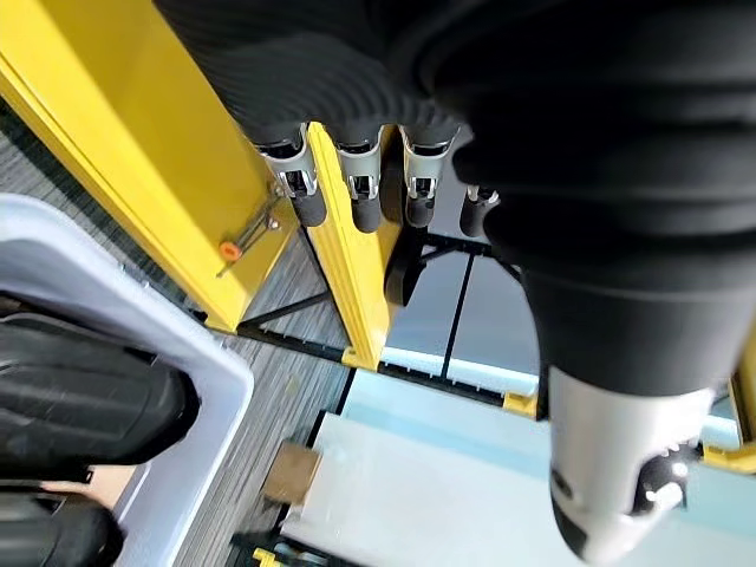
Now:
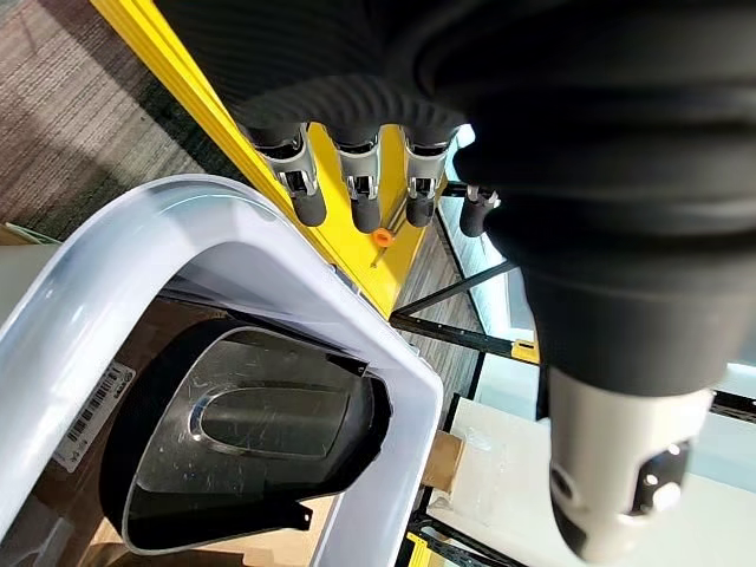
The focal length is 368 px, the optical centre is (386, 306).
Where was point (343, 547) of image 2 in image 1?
[138, 523]
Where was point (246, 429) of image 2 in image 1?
[32, 403]
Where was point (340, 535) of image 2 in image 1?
[137, 513]
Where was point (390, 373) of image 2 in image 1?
[197, 366]
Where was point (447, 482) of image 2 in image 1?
[300, 496]
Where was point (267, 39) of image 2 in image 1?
on the gripper
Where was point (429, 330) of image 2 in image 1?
[274, 341]
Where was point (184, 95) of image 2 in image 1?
[22, 106]
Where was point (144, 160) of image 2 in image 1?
out of view
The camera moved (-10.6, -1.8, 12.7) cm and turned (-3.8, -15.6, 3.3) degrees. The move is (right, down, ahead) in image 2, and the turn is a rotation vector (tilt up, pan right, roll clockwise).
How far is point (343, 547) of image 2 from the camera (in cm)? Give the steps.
Match in image 1: (138, 523)
Lens distortion: small
With the camera's turn undone = (138, 523) rotated by (3.8, 15.6, -3.3) degrees = (279, 477)
Disparity in y = 477 - 547 = -70 px
Pixels from centre = 477 - 306 = 171 px
Depth = (focal length * move down - pixels from centre * move ahead) / disparity = (368 * (-1.8) - 171 * 12.7) / (-70) = (-662.4 - 2171.7) / (-70) = -2834.1 / (-70) = 40.5 cm
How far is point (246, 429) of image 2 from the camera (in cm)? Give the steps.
Match in image 1: (32, 403)
Lens distortion: small
With the camera's turn undone = (32, 403) rotated by (3.8, 15.6, -3.3) degrees = (195, 376)
Disparity in y = 376 - 429 = -53 px
Pixels from centre = 376 - 306 = 70 px
Depth = (focal length * move down - pixels from centre * move ahead) / disparity = (368 * (-1.8) - 70 * 12.7) / (-53) = (-662.4 - 889) / (-53) = -1551.4 / (-53) = 29.3 cm
